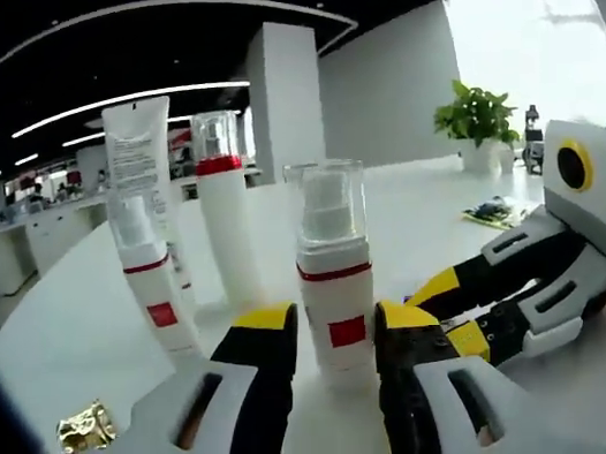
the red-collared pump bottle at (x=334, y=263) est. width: 2.9 cm
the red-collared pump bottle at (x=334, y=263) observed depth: 8.9 cm
